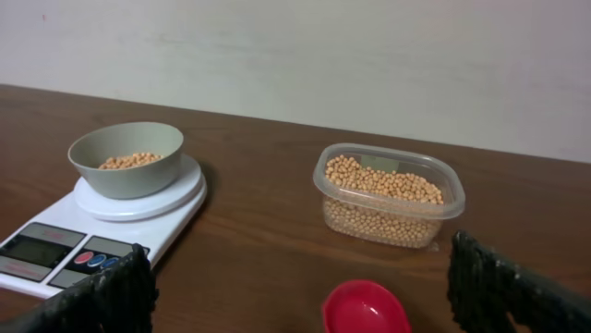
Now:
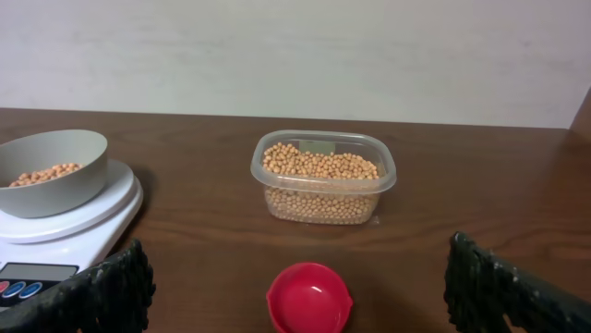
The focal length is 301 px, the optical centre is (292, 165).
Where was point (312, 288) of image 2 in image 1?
[368, 308]
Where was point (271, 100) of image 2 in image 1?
[332, 111]
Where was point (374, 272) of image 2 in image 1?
[431, 302]
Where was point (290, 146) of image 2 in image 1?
[352, 160]
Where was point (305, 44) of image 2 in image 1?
[373, 59]
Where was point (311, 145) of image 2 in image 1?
[373, 161]
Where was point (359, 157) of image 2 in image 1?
[423, 179]
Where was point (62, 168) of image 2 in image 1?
[141, 157]
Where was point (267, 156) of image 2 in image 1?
[329, 167]
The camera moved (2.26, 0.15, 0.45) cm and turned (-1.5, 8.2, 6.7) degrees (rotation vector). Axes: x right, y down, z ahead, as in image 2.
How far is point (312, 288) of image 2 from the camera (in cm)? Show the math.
In image 1: (368, 308)
Lens distortion: small
With the camera's turn undone = (368, 308) rotated by (1.5, -8.2, -6.7) degrees = (338, 288)
Parallax in x = 338 − 312 = 26 px
Pixels from centre = 338 − 292 = 46 px
Depth = (focal length × move right − pixels from centre × move ahead) ÷ parallax = (301 × 2.26 − 46 × 0.45) ÷ 26 = (680.26 − 20.7) ÷ 26 = 659.56 ÷ 26 = 25.4 cm
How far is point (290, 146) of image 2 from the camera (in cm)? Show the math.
In image 1: (352, 160)
Lens distortion: small
With the camera's turn undone = (352, 160) rotated by (1.5, -8.2, -6.7) degrees = (307, 148)
Parallax in x = 307 − 290 = 17 px
Pixels from centre = 307 − 292 = 15 px
Depth = (focal length × move right − pixels from centre × move ahead) ÷ parallax = (301 × 2.26 − 15 × 0.45) ÷ 17 = (680.26 − 6.75) ÷ 17 = 673.51 ÷ 17 = 39.6 cm
